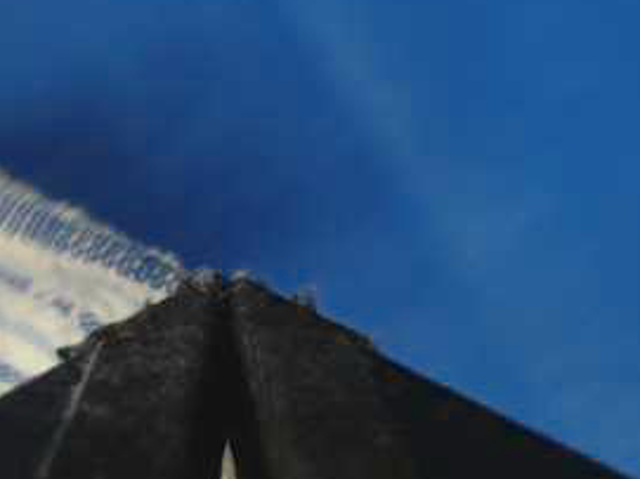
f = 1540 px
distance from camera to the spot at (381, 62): 35.0 cm
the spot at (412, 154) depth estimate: 34.5 cm
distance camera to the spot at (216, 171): 34.0 cm
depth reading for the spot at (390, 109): 34.7 cm
